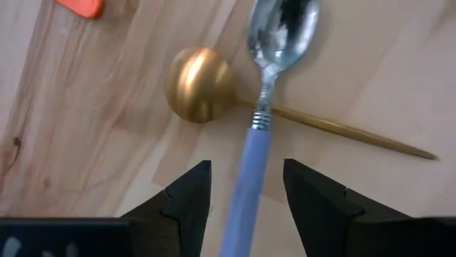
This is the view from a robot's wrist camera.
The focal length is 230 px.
In image coordinates, the gripper lies on the following side of the spoon at column 201, row 96: right.
The way the spoon at column 201, row 96 must go, vertically in the frame, to land at the handle at column 238, row 235 is down.
